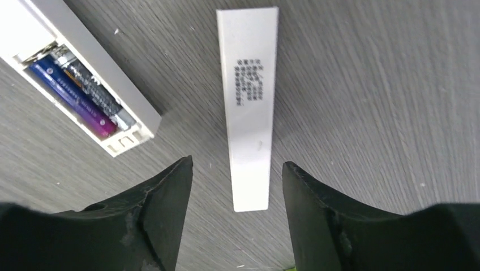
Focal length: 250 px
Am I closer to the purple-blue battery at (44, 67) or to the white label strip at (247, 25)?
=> white label strip
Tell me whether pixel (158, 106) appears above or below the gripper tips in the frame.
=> above
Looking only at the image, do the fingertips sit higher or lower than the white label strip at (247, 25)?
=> lower
